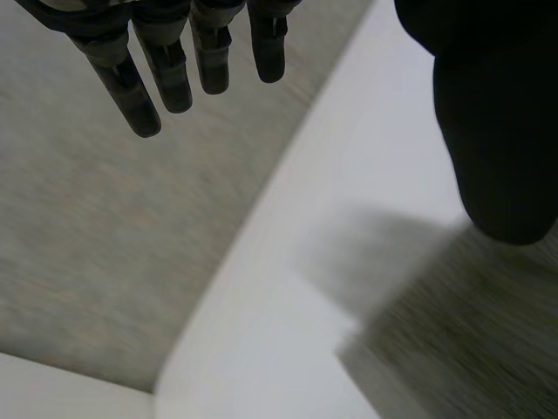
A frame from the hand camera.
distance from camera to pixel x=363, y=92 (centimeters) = 45
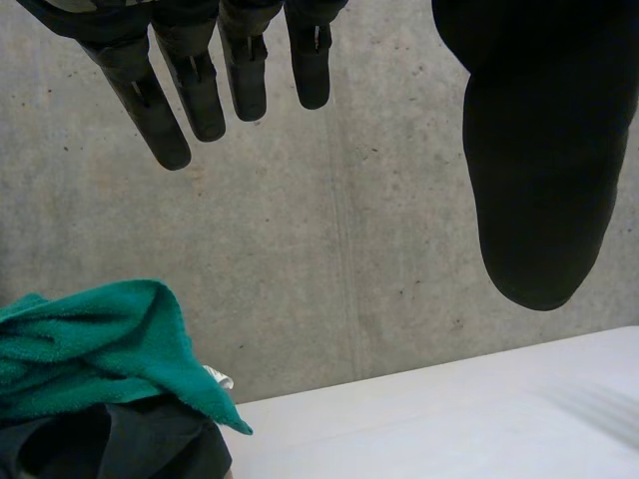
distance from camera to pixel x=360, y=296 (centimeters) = 73
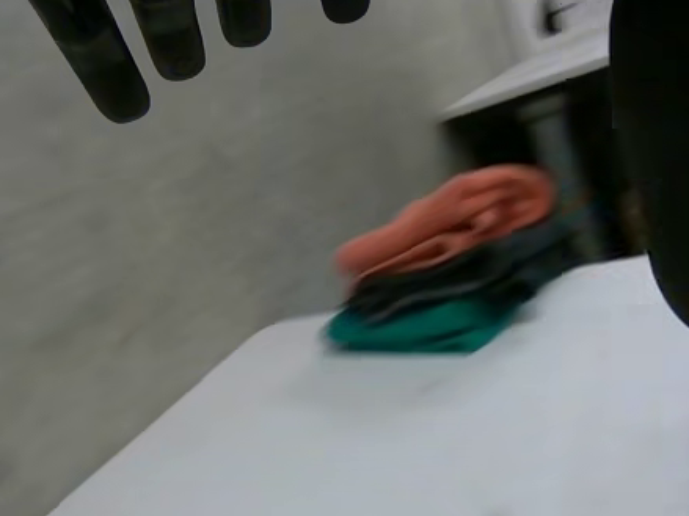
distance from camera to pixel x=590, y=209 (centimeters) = 168
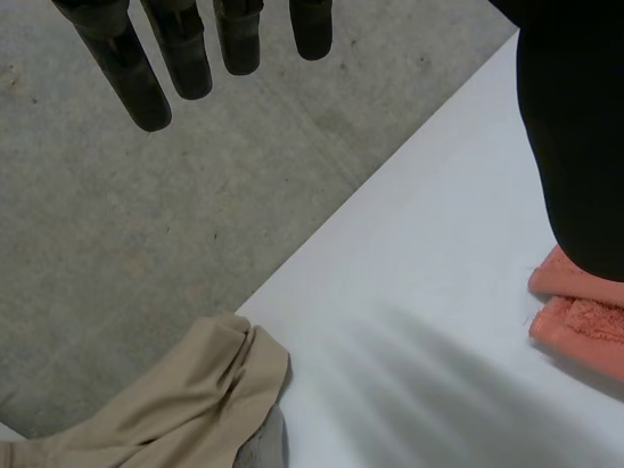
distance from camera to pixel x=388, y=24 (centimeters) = 67
